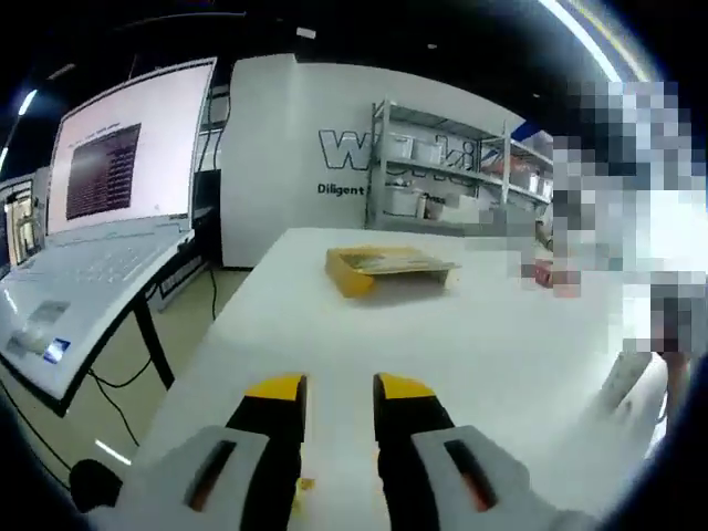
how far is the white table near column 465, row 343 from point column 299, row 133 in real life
8.8 ft.
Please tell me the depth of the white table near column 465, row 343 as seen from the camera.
0.9 ft.
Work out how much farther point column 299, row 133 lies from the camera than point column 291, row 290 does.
6.1 ft.
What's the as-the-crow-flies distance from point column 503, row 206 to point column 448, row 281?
7.3 ft.
